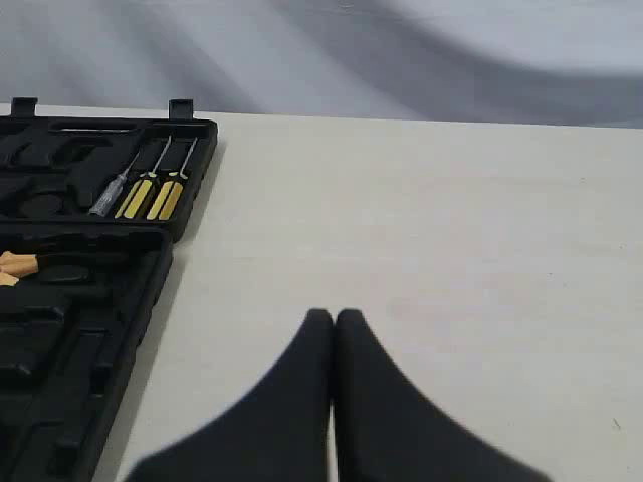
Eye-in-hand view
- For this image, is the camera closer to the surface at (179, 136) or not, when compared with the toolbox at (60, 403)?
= nope
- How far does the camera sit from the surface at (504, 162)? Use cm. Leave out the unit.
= 58.6
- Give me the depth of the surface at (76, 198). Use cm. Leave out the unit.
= 45.1
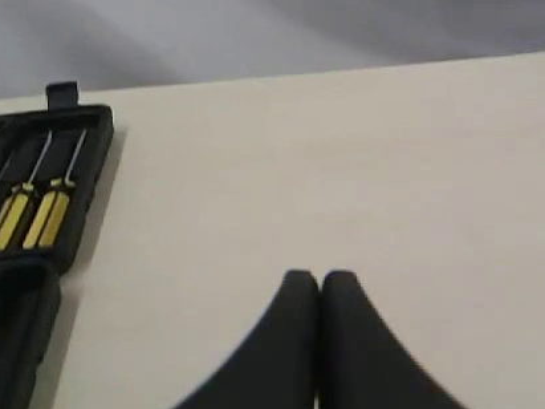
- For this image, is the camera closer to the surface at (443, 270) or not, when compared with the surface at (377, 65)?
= yep
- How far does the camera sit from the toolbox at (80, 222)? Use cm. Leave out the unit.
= 47.8
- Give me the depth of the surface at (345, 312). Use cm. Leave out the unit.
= 9.9
